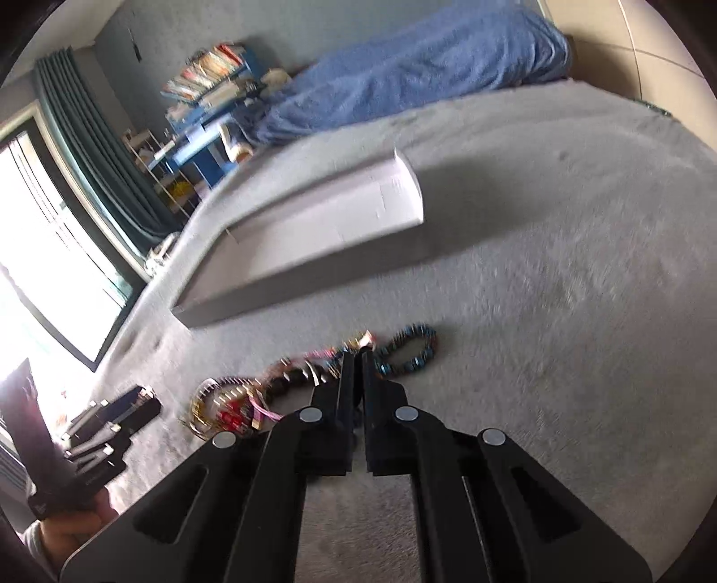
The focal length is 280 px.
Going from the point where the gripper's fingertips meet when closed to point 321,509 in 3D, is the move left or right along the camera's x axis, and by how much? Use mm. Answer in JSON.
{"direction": "left", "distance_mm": 19}

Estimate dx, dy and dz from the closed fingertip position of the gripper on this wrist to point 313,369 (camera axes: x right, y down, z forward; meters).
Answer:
(-0.028, 0.012, 0.043)

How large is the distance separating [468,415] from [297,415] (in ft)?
0.298

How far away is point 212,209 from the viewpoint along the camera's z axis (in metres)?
0.648

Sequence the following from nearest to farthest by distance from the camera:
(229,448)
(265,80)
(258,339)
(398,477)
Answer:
(229,448) → (398,477) → (258,339) → (265,80)

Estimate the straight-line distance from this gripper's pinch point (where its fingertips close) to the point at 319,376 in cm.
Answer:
4.8

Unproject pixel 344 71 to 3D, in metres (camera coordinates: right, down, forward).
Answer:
(-0.046, -0.924, 0.870)

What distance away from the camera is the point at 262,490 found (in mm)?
48

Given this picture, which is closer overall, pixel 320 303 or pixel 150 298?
pixel 320 303

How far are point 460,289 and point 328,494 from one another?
0.506ft

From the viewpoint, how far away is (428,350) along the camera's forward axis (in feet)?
0.513

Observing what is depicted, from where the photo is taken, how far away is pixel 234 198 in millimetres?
657

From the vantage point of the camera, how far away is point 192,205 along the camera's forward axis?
1.916 metres

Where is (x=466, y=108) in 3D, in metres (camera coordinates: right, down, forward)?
(0.261, -0.435, 0.502)

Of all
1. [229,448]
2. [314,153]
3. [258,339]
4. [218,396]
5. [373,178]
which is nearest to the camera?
[229,448]

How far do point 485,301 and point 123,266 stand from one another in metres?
2.338

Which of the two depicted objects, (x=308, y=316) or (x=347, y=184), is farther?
(x=347, y=184)

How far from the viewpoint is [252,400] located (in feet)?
0.517

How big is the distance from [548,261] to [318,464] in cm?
19.0

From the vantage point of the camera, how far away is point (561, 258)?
0.518ft

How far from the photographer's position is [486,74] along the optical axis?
576mm

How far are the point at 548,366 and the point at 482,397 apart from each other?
4.1 centimetres

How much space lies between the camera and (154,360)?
0.291 m

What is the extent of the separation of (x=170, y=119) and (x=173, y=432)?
2103mm

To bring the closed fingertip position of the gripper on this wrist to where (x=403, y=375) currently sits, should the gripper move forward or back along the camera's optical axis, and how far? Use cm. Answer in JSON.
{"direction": "forward", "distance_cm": 2.7}

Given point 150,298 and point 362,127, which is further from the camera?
point 362,127

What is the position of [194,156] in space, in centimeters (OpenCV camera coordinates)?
(-107.4, -92.1, 144.7)
